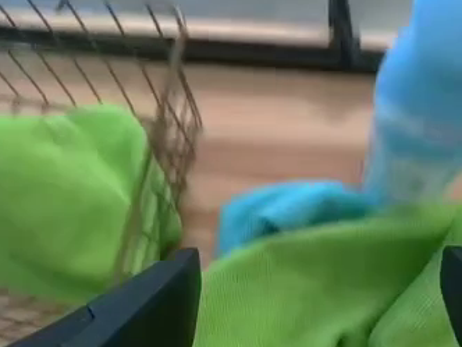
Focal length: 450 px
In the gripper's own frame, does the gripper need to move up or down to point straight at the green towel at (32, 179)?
Down.
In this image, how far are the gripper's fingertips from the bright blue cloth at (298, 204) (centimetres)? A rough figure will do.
19 cm.
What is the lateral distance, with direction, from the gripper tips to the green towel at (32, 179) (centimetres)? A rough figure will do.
Left 17 cm.
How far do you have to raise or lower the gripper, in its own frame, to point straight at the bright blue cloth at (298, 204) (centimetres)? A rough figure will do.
Down 6 cm.
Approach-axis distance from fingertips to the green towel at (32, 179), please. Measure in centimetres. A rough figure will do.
16 cm.
